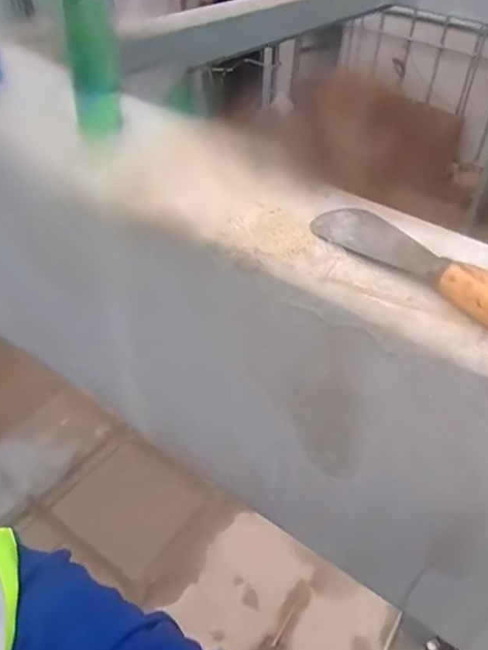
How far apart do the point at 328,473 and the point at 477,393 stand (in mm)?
127

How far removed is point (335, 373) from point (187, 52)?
1.28 metres

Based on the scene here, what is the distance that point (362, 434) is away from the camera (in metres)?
0.29

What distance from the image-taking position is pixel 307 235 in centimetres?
29.2

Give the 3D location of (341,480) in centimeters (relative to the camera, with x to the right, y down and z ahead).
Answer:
(6.0, 9.4, 32.9)

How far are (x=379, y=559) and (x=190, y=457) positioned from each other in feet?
0.51

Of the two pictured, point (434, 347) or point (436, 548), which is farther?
point (436, 548)

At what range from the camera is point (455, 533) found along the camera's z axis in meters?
0.30

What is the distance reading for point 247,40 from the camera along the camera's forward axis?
1452 millimetres

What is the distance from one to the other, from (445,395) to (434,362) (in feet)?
0.06

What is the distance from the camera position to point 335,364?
0.935ft

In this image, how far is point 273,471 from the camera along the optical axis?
37.6 centimetres

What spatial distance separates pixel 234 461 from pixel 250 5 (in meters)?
1.36

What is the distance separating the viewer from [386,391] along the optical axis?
269 mm

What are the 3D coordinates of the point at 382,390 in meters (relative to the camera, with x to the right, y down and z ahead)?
(0.070, 0.033, 0.270)

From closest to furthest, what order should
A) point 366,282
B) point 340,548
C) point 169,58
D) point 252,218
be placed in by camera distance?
point 366,282
point 252,218
point 340,548
point 169,58

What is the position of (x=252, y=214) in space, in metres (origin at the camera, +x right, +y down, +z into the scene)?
(0.005, -0.063, 0.306)

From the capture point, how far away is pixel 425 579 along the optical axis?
33.6 cm

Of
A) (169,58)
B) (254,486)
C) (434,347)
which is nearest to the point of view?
(434,347)

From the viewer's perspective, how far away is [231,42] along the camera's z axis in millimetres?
1409

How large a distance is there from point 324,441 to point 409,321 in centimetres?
11.0

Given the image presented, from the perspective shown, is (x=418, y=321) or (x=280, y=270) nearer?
(x=418, y=321)
